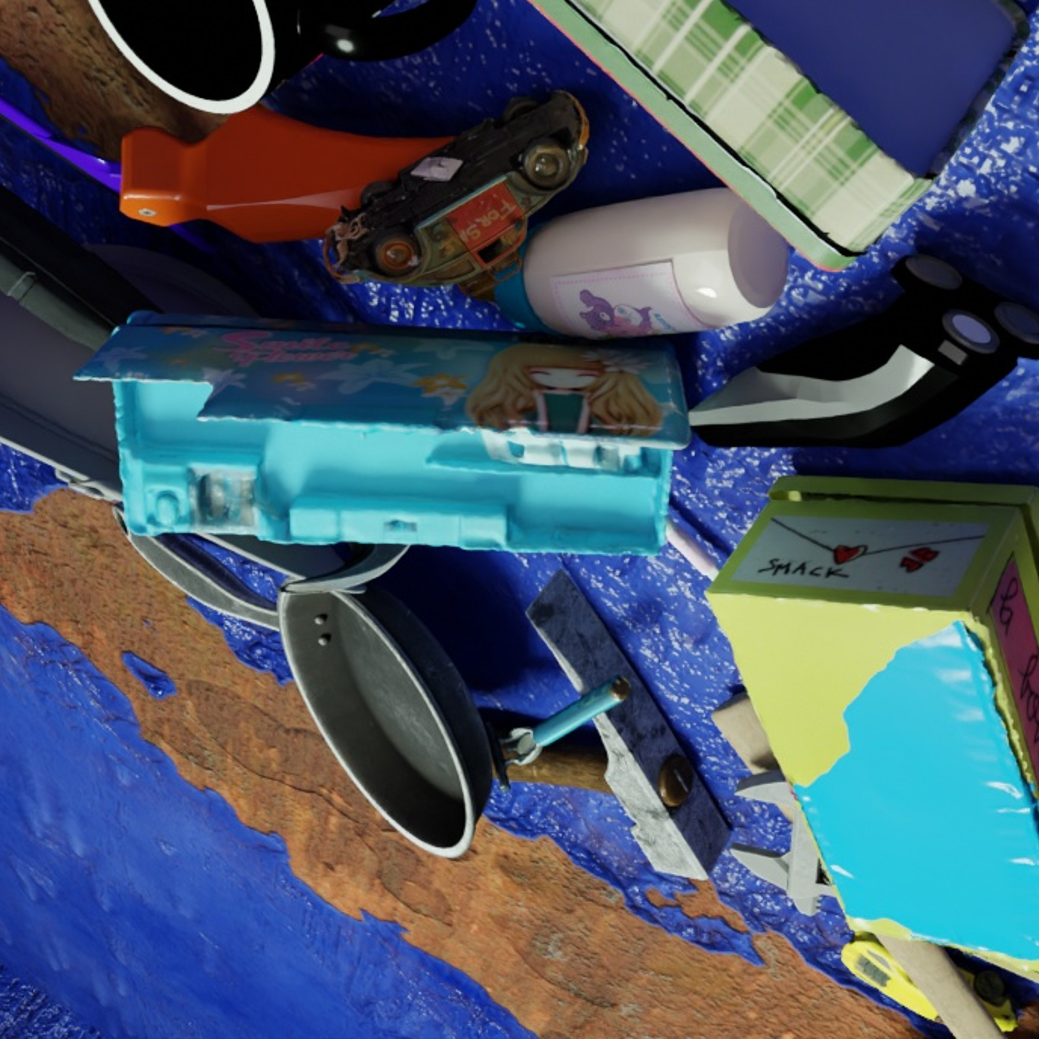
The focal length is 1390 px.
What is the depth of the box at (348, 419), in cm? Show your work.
Edge pixels: (79, 376), (686, 411)
Physical span ≈ 23.7 cm
Span in pixels = √((686 - 79)² + (411 - 376)²) = 608 px
Depth = focal length · physical span / span in pixels = 1390 · 23.7 / 608 = 54.2 cm
